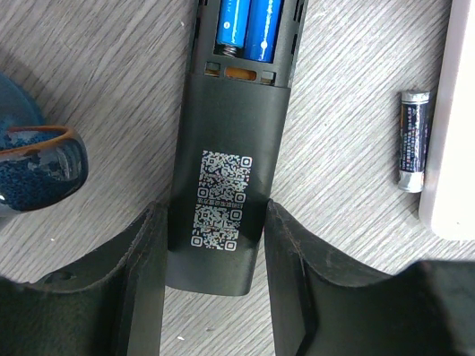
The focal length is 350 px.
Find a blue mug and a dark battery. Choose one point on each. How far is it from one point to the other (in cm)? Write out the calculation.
Blue mug: pixel (5, 163), depth ≈ 7.2 cm
Dark battery: pixel (416, 102), depth ≈ 13.7 cm
Offset across the image ≈ 12.2 cm
Depth offset = 13.7 - 7.2 = 6.5 cm
Distance = sqrt(offset across the image^2 + depth offset^2) = sqrt(12.2^2 + 6.5^2) = 13.8 cm
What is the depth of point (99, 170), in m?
0.145
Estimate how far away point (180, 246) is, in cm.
9.6
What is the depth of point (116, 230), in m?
0.153
